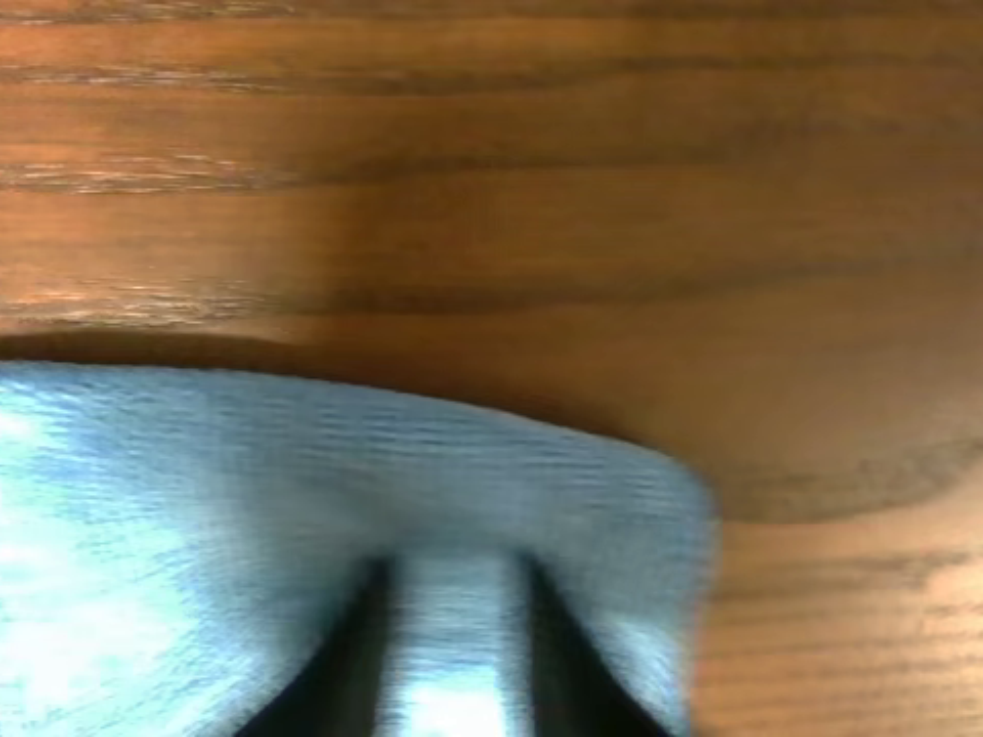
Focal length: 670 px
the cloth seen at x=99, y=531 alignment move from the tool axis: left: 4.7 centimetres / up: 1.5 centimetres
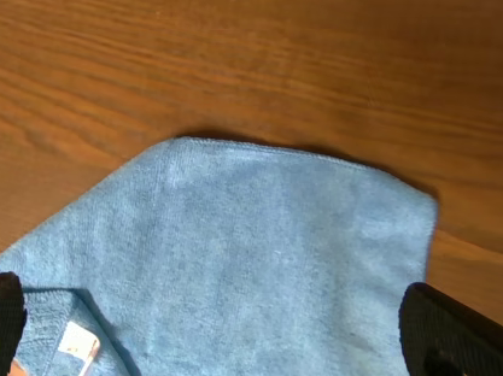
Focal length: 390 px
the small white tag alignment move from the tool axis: left: 8.7 centimetres / down: 14.5 centimetres
